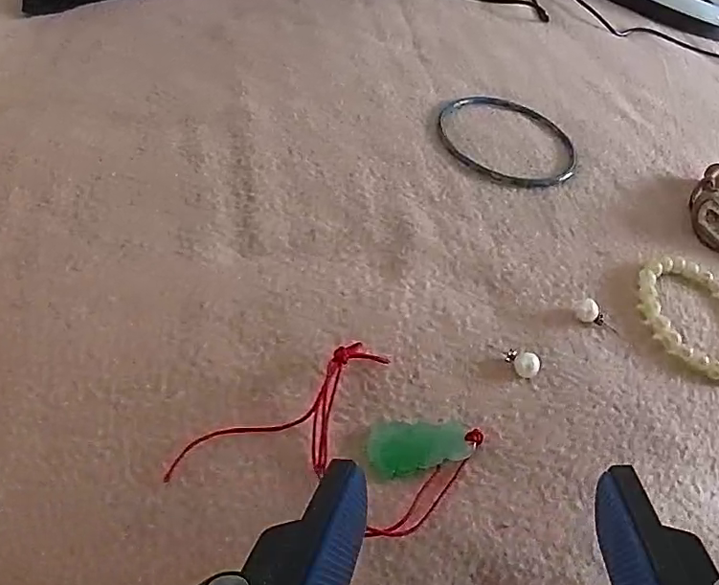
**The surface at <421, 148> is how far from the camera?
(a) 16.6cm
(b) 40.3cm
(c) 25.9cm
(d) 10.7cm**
(c)

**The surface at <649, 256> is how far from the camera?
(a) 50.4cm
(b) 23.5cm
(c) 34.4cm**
(b)

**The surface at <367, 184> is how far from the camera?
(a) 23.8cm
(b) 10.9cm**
(a)

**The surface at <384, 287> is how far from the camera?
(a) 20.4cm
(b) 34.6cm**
(a)

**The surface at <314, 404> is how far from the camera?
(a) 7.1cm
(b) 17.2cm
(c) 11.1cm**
(b)

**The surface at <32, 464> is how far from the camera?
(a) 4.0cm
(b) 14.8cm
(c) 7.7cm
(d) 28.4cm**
(b)

